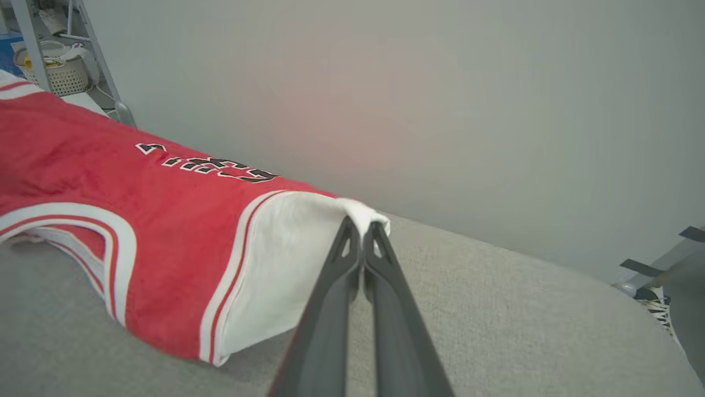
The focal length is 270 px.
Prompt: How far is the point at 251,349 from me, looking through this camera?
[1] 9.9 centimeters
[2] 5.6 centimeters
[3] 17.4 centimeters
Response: 3

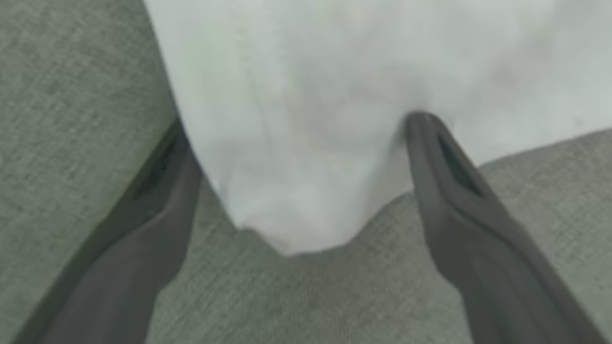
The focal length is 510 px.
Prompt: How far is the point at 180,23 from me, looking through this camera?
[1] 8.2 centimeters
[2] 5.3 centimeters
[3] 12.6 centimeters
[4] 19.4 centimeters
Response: 1

